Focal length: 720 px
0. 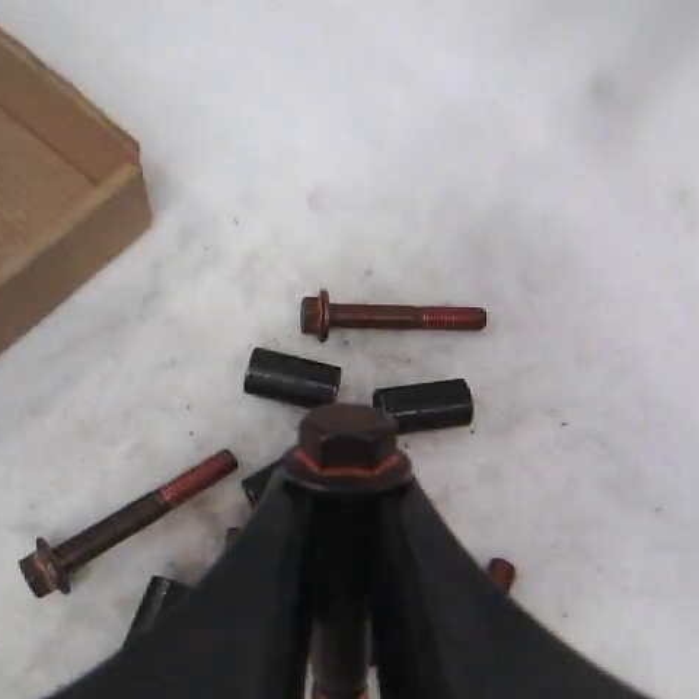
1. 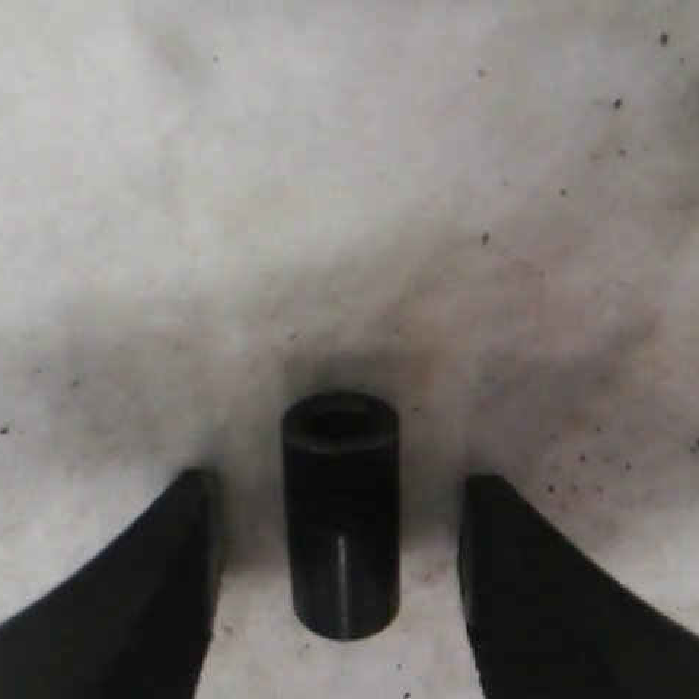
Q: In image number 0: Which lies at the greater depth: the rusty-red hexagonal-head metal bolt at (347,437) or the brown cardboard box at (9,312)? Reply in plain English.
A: Between the rusty-red hexagonal-head metal bolt at (347,437) and the brown cardboard box at (9,312), the greater distance from the camera belongs to the brown cardboard box.
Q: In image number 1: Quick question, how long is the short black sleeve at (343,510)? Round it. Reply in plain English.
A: The object referred to as the short black sleeve at (343,510) is roughly 4 centimeters long.
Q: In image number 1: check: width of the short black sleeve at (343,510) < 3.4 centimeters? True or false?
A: true
